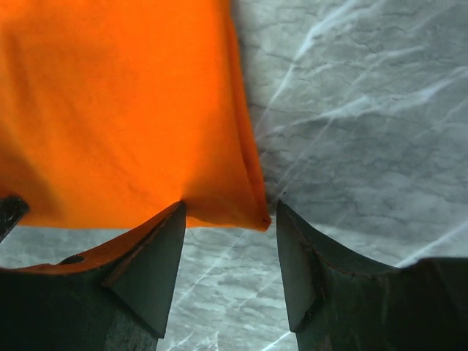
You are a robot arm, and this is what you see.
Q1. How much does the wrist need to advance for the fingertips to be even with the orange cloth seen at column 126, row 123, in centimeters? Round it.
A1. 3

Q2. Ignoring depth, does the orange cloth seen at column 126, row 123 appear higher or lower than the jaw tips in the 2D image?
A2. higher

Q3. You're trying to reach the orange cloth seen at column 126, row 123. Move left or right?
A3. left

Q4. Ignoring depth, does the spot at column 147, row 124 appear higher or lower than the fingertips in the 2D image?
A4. higher

